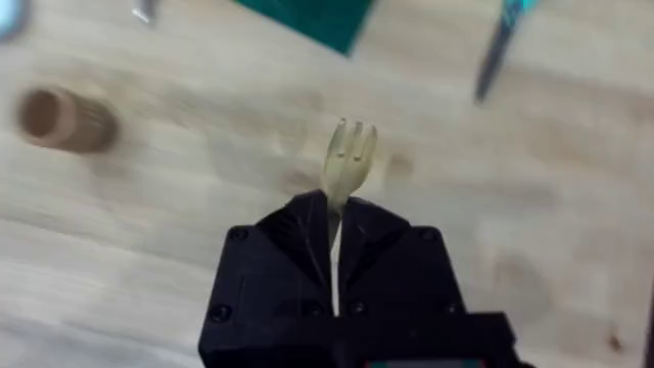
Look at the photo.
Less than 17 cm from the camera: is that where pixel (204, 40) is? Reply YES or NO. NO
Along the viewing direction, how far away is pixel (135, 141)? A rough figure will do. approximately 40 cm
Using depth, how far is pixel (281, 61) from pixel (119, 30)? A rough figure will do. approximately 18 cm
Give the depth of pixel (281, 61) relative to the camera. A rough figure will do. approximately 40 cm
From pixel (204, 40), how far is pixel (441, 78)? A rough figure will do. approximately 25 cm
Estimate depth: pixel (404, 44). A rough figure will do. approximately 40 cm
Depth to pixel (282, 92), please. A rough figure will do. approximately 40 cm
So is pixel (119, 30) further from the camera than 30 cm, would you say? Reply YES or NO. YES
